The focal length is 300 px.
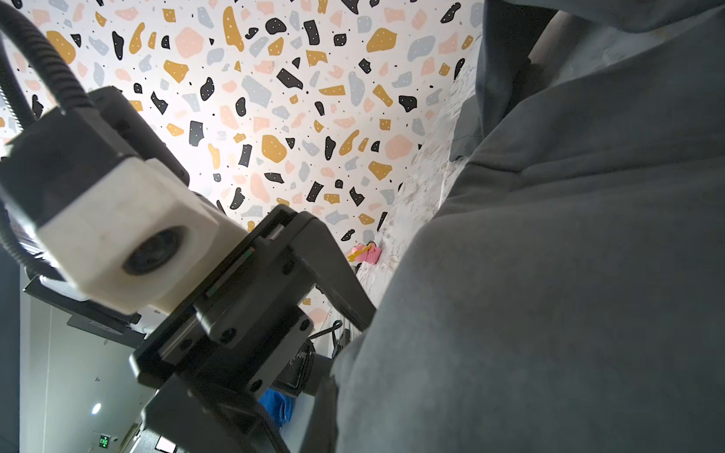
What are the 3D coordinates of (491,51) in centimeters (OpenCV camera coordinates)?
(11.3, -14.5, 26.8)

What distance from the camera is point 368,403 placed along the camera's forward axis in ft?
0.263

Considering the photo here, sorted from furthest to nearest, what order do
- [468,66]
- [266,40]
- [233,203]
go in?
[233,203] → [266,40] → [468,66]

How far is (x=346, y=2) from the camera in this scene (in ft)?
1.914

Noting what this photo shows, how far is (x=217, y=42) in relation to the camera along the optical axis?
1.988ft

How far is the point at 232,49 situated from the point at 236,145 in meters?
0.191

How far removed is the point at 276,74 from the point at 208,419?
65.7cm

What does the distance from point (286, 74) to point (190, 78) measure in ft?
0.711

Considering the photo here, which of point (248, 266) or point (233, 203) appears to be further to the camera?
point (233, 203)

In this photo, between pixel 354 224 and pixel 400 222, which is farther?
pixel 354 224

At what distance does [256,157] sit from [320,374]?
1.553 feet

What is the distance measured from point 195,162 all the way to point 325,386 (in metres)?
0.756

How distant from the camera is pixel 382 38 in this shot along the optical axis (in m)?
0.608

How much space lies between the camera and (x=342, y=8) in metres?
0.587

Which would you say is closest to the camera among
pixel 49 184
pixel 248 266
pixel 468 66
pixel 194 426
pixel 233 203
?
pixel 49 184

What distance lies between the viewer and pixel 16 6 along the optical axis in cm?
57.2

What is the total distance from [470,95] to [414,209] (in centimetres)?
19.0

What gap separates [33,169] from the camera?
0.219 feet

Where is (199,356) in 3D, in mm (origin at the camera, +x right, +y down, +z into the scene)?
(-79, 59, 140)

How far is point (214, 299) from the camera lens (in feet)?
0.434

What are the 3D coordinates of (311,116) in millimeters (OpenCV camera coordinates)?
(-119, -234, 663)

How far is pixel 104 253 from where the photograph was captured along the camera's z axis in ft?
0.234
